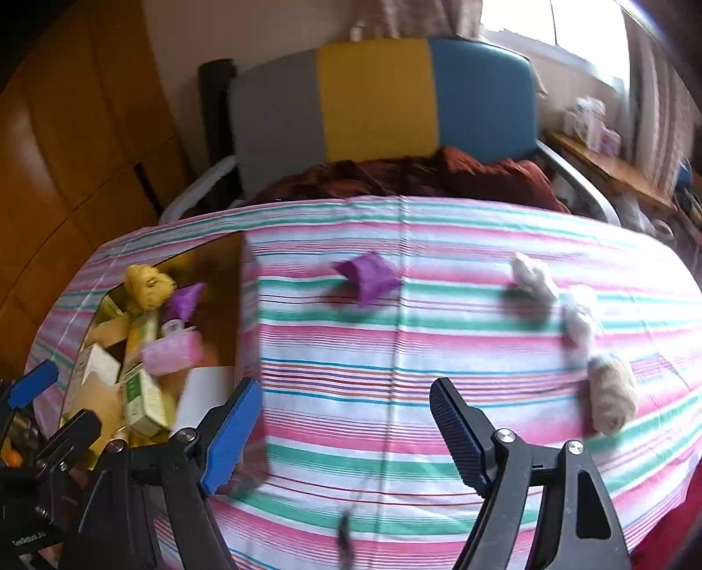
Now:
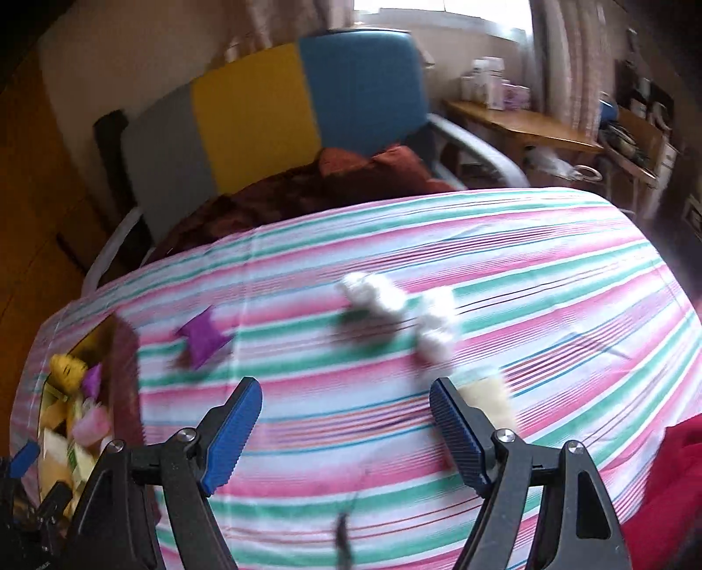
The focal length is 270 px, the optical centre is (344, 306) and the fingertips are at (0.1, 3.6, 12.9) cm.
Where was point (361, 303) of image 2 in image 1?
[530, 281]
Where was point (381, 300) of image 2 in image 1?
[546, 284]
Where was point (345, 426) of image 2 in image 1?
[515, 386]
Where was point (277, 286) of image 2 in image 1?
[438, 251]
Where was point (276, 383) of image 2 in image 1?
[451, 338]
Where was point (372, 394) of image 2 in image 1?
[535, 363]
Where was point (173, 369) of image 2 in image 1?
[317, 306]
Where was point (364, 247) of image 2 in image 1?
[510, 239]
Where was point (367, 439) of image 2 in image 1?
[533, 400]
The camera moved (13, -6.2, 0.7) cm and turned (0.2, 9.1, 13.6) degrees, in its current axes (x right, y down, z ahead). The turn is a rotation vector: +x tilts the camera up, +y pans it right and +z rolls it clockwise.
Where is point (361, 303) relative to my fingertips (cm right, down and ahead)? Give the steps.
In image 1: (530, 281)
Lens distortion: too large to triangulate
Depth by eye ≈ 25.4 cm
Right of the camera = (x - centre x) · depth / focal length = (361 - 344) · 25.4 / 270 = 1.6 cm
Down from the camera = (y - centre y) · depth / focal length = (303 - 306) · 25.4 / 270 = -0.3 cm
Offset = (right, down, depth) - fingertips = (1.6, -0.3, 25.4) - (0.1, 3.6, 12.9) = (1.5, -3.9, 12.5) cm
Would the fingertips close on that exact spot? no
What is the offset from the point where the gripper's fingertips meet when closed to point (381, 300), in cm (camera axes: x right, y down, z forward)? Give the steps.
In image 1: (546, 284)
Lens distortion: too large to triangulate
Depth by eye ≈ 24.9 cm
Right of the camera = (x - centre x) · depth / focal length = (381 - 344) · 24.9 / 270 = 3.4 cm
Down from the camera = (y - centre y) · depth / focal length = (300 - 306) · 24.9 / 270 = -0.6 cm
Offset = (right, down, depth) - fingertips = (3.4, -0.6, 24.9) - (0.1, 3.6, 12.9) = (3.3, -4.2, 12.0) cm
Would the fingertips close on that exact spot? no
